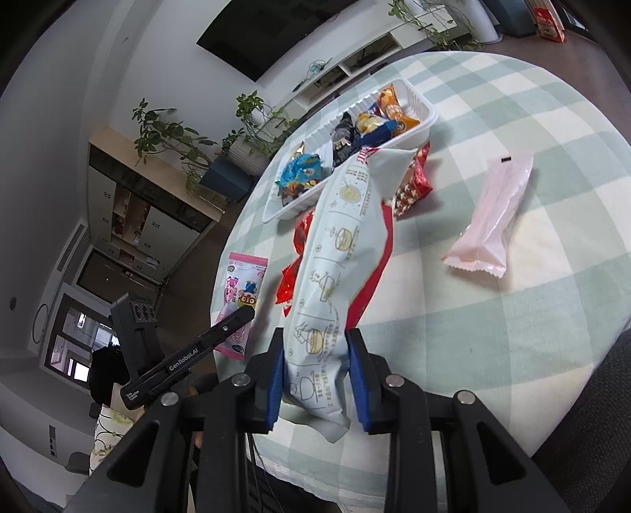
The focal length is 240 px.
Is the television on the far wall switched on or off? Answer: Switched off
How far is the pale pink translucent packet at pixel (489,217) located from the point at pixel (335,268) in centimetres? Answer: Somewhere around 10.3 cm.
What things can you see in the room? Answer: Snack packets, a white tray, a table with a checked cloth, potted plants, a television, cabinets
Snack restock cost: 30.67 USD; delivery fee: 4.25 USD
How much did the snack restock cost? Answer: The snack restock cost 30.67 USD.
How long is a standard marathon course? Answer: A standard marathon course is about 42.2 kilometres long.
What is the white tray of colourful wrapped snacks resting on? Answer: The tray is resting on a round table covered with a checked tablecloth.
